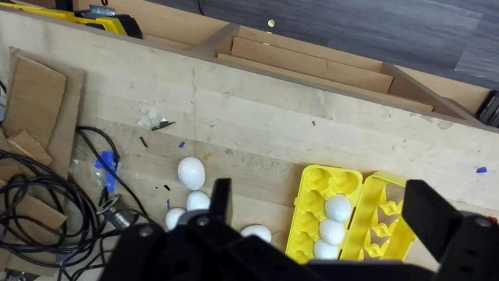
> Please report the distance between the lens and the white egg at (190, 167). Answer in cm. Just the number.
53.6
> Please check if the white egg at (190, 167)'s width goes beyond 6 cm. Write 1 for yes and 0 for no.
0
